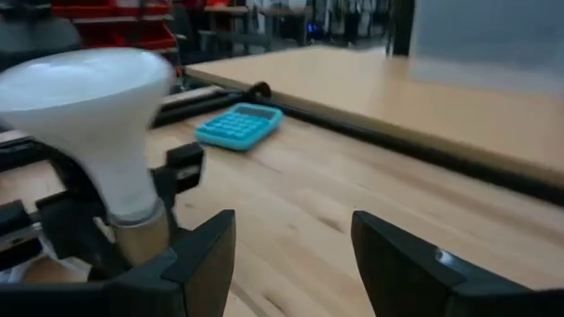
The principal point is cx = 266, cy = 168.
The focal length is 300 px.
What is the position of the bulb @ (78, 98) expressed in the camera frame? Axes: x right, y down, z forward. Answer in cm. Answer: (-9.1, -3.3, 14.2)
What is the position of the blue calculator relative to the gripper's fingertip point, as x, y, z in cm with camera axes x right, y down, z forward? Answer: (-6.6, -8.1, 39.6)
